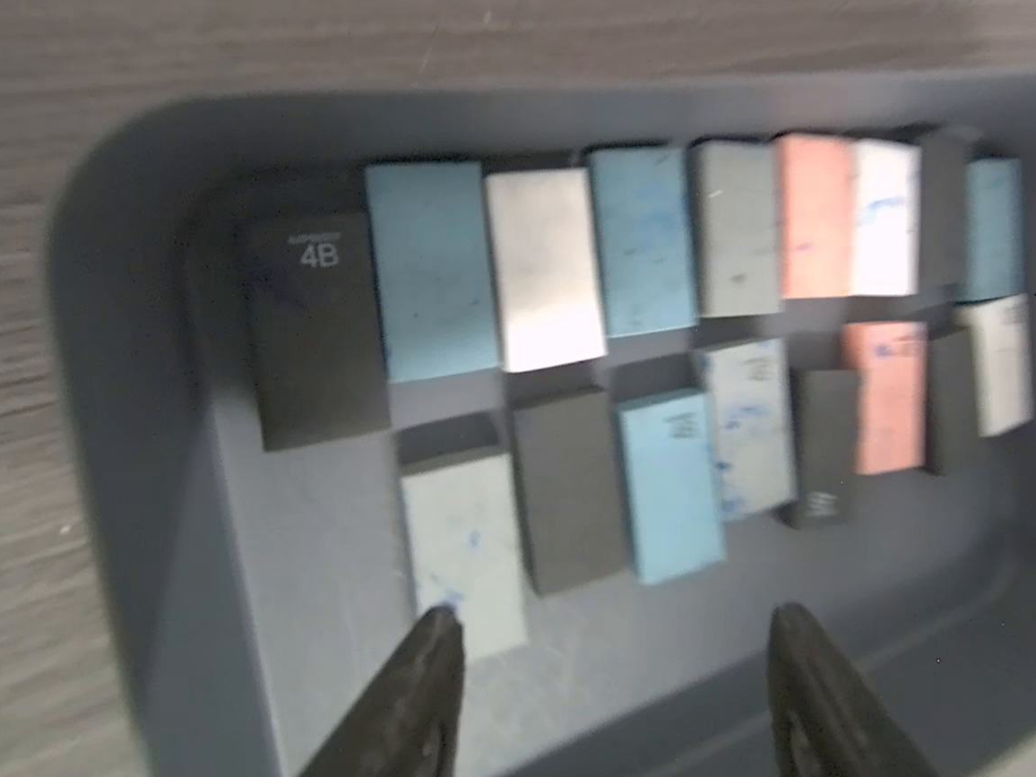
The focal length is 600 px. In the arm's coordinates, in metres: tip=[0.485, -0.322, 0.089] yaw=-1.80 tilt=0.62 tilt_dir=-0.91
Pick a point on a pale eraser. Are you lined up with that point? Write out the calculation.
Pale eraser: at (465, 541)
Where the gripper would land if lowered vertically: (507, 524)
Error right in the picture: about -0.010 m
Error up in the picture: about -0.002 m
Picture right, in the arm's axes = (cos(yaw), sin(yaw)) = (cos(-1.80), sin(-1.80)) = (-0.227, -0.974)
Picture up, in the arm's axes = (-sin(yaw), cos(yaw)) = (0.974, -0.227)
Move = error right * picture right + error up * picture up = -0.010 * (-0.227, -0.974) + (-0.002) * (0.974, -0.227) = (0.000, 0.010) m
Target = tip + move = (0.485, -0.322) + (0.000, 0.010) = (0.485, -0.312) m
Length of the move = sqrt(0.000^2 + 0.010^2) = 0.010 m
Lined up (within 0.02 m)? 0.010 < 0.02, so yes
